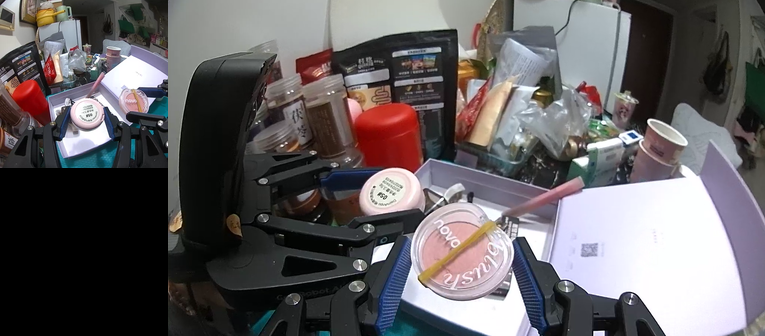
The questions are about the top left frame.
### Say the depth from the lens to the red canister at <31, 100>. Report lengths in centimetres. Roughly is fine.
Roughly 17 cm from the viewpoint.

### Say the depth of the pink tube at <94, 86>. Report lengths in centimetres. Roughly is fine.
Roughly 32 cm from the viewpoint.

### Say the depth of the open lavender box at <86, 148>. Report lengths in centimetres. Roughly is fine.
Roughly 17 cm from the viewpoint.

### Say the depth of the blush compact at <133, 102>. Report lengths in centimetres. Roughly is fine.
Roughly 10 cm from the viewpoint.

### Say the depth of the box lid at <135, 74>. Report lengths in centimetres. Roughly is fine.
Roughly 26 cm from the viewpoint.

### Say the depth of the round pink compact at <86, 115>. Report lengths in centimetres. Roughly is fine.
Roughly 10 cm from the viewpoint.

